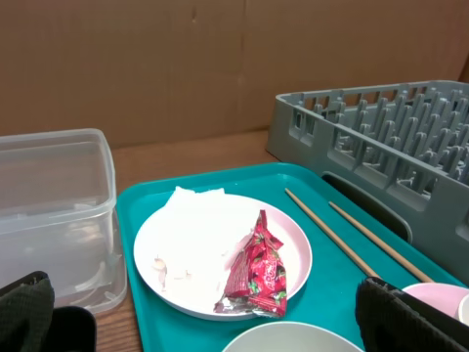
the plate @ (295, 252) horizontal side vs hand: right
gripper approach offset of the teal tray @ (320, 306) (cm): 14.2
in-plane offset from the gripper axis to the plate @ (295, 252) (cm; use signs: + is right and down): (9.7, 15.3)
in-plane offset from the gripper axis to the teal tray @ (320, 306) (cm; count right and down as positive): (10.7, 16.7)
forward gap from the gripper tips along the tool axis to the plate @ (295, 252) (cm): 20.3
